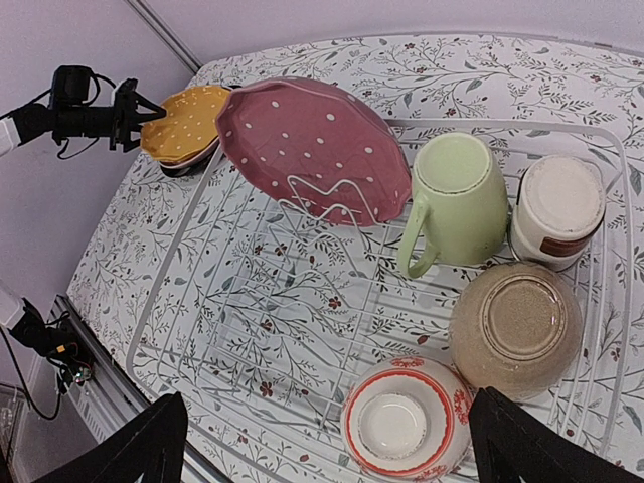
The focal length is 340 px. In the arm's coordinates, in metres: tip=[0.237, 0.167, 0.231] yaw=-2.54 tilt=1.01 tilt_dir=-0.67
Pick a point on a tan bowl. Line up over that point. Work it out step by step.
Tan bowl: at (517, 324)
Going straight down, the gripper lands at: (416, 407)
Gap right in the image ≈ 0.075 m
Gap up in the image ≈ 0.043 m
Image right, in the arm's axes = (cos(yaw), sin(yaw)) = (cos(-2.54), sin(-2.54)) = (-0.824, -0.566)
Image up, in the arm's axes = (-sin(yaw), cos(yaw)) = (0.566, -0.824)
Move = gap right * image right + gap up * image up = 0.075 * (-0.824, -0.566) + 0.043 * (0.566, -0.824) = (-0.037, -0.078) m
Goal = tip + move = (0.237, 0.167) + (-0.037, -0.078) = (0.200, 0.089) m
Length of the move = sqrt((-0.037)^2 + (-0.078)^2) = 0.086 m
Lined up to begin with (within 0.02 m)? 0.086 >= 0.02, so no
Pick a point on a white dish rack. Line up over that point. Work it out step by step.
White dish rack: at (289, 302)
Going straight down, the gripper lands at: (416, 407)
Gap right in the image ≈ -0.149 m
Gap up in the image ≈ 0.124 m
Image right, in the arm's axes = (cos(yaw), sin(yaw)) = (cos(-2.54), sin(-2.54)) = (-0.824, -0.566)
Image up, in the arm's axes = (-sin(yaw), cos(yaw)) = (0.566, -0.824)
Move = gap right * image right + gap up * image up = -0.149 * (-0.824, -0.566) + 0.124 * (0.566, -0.824) = (0.193, -0.018) m
Goal = tip + move = (0.237, 0.167) + (0.193, -0.018) = (0.430, 0.149) m
Length of the move = sqrt(0.193^2 + (-0.018)^2) = 0.194 m
Lined up to begin with (within 0.02 m)? 0.194 >= 0.02, so no
